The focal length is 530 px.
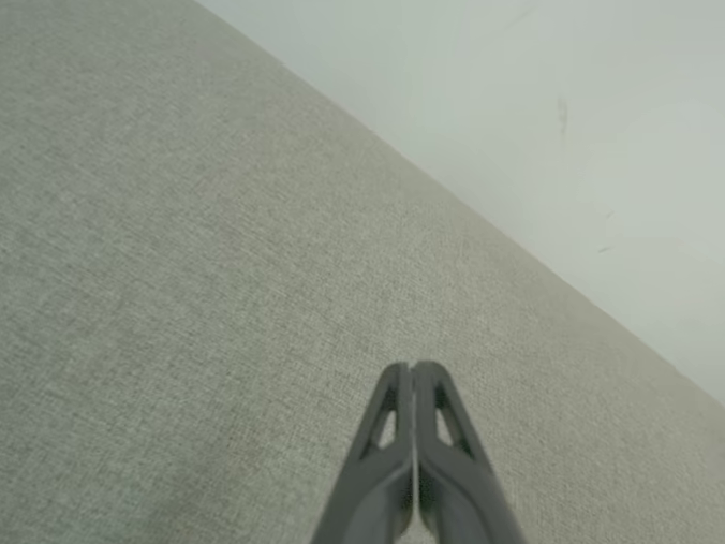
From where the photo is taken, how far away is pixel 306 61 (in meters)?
0.598

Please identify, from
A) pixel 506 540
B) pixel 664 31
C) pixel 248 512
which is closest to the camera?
pixel 506 540

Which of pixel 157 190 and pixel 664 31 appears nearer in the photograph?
pixel 157 190

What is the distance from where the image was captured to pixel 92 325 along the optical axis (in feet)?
0.551

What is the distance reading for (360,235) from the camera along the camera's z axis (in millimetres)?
278

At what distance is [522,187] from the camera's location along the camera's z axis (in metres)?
0.631

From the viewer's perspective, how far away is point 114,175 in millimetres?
213

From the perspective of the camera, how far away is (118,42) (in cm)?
28.6

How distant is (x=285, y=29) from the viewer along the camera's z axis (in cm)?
58.5

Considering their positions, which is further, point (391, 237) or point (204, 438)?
point (391, 237)

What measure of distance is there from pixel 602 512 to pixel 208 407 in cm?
18.9

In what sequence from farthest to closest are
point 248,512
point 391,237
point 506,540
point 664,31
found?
point 664,31, point 391,237, point 248,512, point 506,540

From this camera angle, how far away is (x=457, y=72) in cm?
57.4

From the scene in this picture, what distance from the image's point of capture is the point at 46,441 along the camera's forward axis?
0.140 m

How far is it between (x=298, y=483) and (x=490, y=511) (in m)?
0.118

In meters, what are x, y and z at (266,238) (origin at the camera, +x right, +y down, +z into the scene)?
(-0.042, -0.015, 0.236)

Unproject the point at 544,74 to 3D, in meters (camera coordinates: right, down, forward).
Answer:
(0.191, -0.209, 0.558)

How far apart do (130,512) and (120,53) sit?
23.0 centimetres

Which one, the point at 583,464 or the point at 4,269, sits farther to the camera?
the point at 583,464

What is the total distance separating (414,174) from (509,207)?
0.954 feet

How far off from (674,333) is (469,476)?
0.744 metres

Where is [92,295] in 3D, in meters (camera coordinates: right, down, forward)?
(-0.086, 0.008, 0.174)

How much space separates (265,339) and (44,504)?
86 mm
